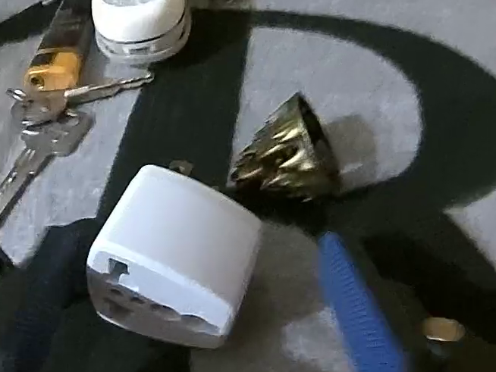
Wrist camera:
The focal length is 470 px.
Q: Scanning the image right to left, which of the small dark cone at (x=290, y=157) or the white travel adapter at (x=172, y=257) would the arm reach last?
A: the white travel adapter
Q: If this image were projected onto a thin screen and watched from behind the screen, would the small dark cone at (x=290, y=157) appear to the right or left of the white travel adapter at (x=172, y=257)?
A: left
